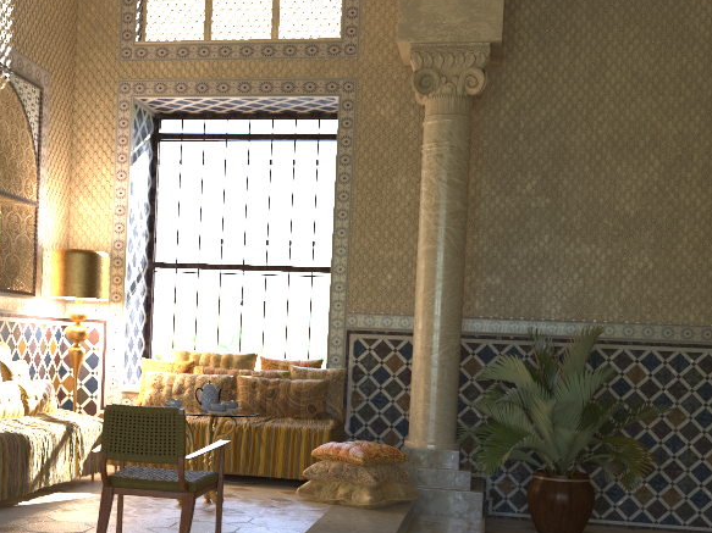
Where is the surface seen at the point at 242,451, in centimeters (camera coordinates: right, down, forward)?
(-136, 222, 1279)

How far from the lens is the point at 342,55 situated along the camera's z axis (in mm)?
14432

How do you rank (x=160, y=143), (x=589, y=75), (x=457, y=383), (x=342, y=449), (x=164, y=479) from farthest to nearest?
1. (x=160, y=143)
2. (x=589, y=75)
3. (x=457, y=383)
4. (x=342, y=449)
5. (x=164, y=479)

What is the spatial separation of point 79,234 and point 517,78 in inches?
240

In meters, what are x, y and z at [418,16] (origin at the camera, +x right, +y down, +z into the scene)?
(0.71, -2.92, 13.22)

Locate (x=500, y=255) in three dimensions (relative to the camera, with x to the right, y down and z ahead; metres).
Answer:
(1.80, -0.12, 13.98)

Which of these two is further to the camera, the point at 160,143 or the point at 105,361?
the point at 160,143

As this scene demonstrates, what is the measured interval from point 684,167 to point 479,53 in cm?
293

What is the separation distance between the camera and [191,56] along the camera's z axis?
14.7m

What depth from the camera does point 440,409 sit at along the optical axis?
13.0 metres

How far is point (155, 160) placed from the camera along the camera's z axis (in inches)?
615

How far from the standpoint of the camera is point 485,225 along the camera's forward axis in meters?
14.0

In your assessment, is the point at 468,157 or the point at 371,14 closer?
the point at 468,157

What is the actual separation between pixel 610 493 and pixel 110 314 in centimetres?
692

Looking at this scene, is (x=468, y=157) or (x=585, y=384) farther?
(x=468, y=157)

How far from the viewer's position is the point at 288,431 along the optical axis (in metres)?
12.8

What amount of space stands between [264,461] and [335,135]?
194 inches

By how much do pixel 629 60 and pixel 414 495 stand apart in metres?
6.04

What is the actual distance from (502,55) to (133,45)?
16.0ft

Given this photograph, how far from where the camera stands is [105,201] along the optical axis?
14.7 meters

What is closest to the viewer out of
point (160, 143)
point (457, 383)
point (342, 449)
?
point (342, 449)

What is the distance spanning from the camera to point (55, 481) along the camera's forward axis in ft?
36.1

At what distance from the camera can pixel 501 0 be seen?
13111 mm
